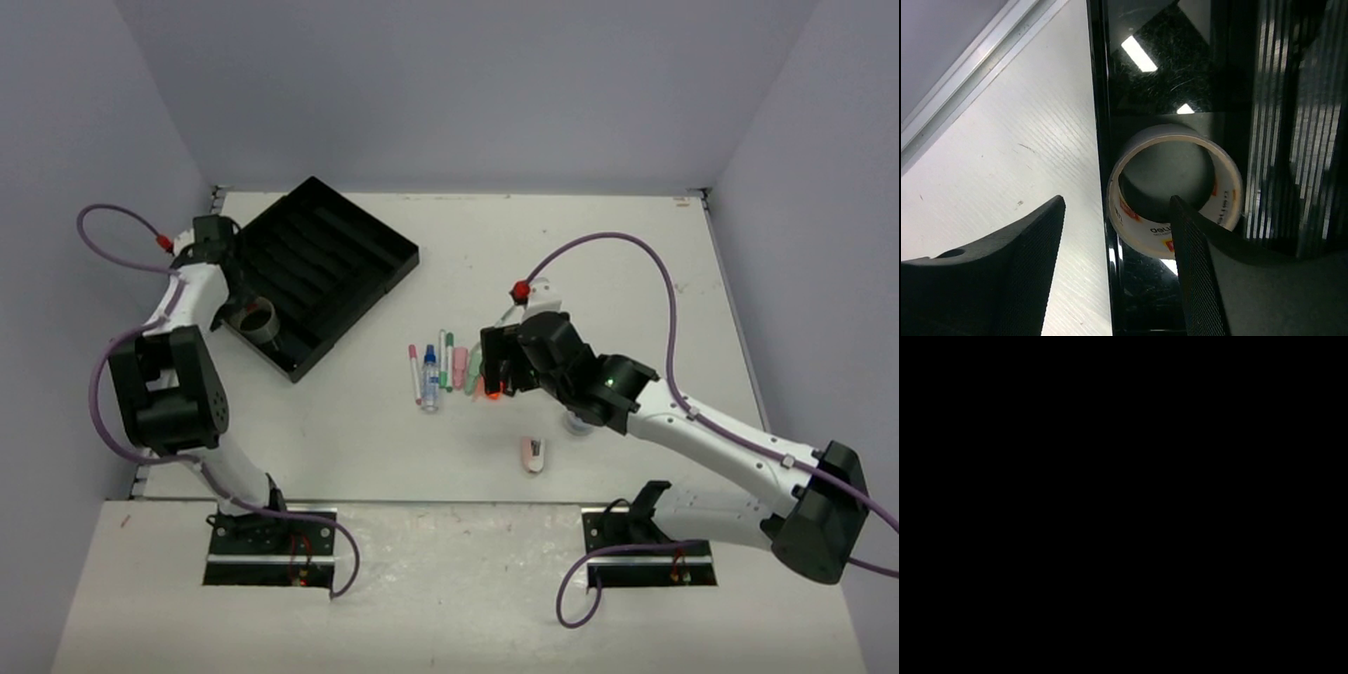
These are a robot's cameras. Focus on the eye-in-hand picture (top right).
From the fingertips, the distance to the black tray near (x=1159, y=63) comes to 11 cm.
